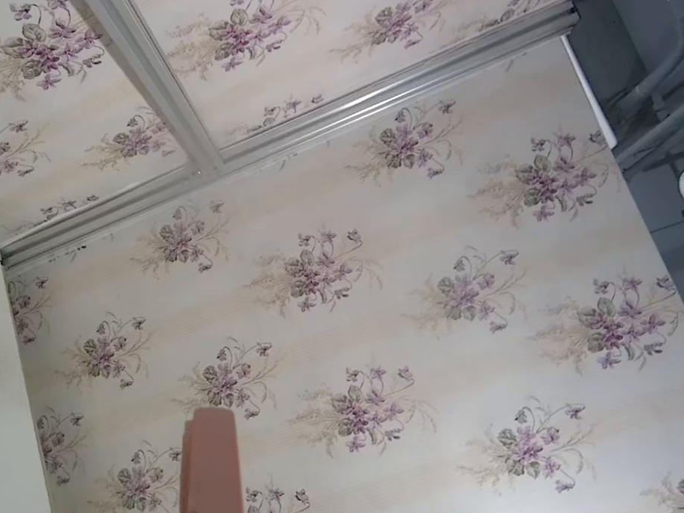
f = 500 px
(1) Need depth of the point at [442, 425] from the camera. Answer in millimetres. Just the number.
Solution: 788
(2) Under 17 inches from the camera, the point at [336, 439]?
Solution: No
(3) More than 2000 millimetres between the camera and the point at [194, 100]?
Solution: No
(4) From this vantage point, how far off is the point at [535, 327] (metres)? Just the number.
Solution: 0.821
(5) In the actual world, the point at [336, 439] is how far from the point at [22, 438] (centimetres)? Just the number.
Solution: 47.2
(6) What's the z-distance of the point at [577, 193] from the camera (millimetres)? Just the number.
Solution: 857
